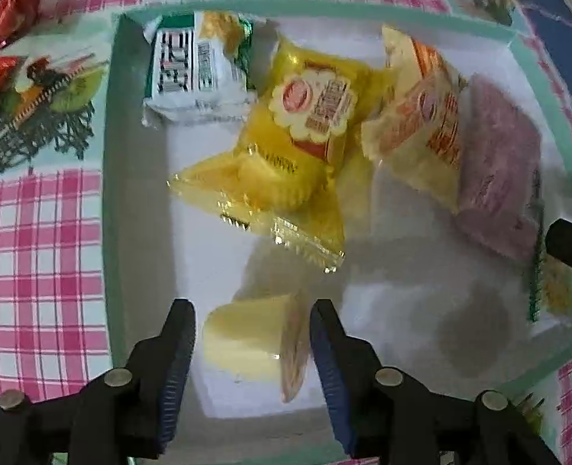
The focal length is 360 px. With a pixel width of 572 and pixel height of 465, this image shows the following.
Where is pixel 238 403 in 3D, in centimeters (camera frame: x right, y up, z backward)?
(-2.0, -7.8, -15.1)

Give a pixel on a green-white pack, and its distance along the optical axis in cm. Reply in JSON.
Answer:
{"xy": [195, 64], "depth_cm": 16.1}

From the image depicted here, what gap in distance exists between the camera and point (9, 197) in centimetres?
15.6

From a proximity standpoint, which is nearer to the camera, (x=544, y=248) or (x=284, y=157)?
(x=284, y=157)

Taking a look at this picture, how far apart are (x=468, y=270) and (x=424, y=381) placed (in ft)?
0.216

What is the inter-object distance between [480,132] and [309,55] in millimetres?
110

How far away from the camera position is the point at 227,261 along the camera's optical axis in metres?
0.166

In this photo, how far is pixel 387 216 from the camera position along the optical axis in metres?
0.185

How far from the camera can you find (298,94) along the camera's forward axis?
141mm

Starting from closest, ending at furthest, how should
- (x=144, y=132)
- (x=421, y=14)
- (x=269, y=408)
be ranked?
1. (x=269, y=408)
2. (x=144, y=132)
3. (x=421, y=14)

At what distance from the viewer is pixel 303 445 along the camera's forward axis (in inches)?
5.76

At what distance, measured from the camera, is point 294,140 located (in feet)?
0.435

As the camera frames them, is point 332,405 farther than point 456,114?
No

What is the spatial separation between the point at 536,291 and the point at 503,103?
0.361ft

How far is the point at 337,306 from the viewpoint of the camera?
0.169 meters

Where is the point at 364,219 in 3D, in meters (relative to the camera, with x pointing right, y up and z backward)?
(0.040, 0.007, -0.183)

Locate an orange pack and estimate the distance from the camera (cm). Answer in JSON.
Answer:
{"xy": [423, 118], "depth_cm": 15.6}

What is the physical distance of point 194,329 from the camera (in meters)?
0.111

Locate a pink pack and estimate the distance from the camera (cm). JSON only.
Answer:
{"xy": [497, 177], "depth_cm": 16.7}

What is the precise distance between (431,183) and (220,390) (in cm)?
13.7

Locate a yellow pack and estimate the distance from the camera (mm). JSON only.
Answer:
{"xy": [304, 129], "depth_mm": 134}

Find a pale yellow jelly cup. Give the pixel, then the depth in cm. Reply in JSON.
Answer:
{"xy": [251, 342], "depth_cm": 9.8}
